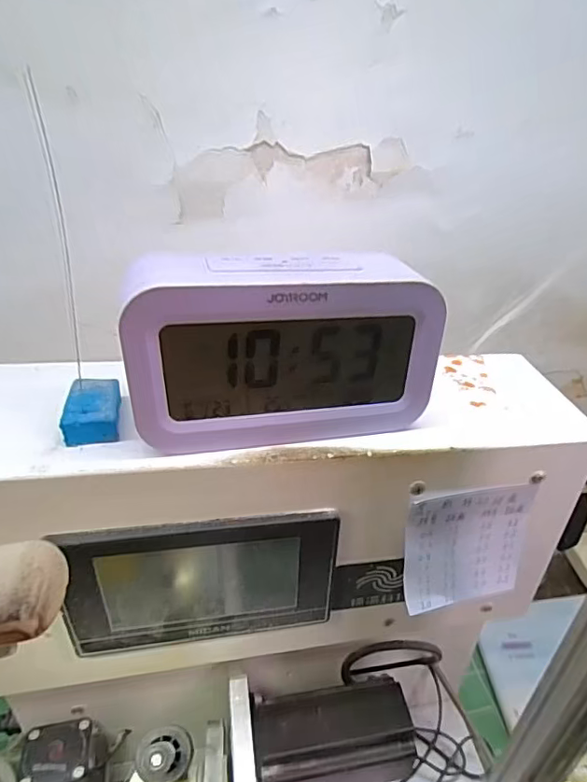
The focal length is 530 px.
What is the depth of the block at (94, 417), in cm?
24.8
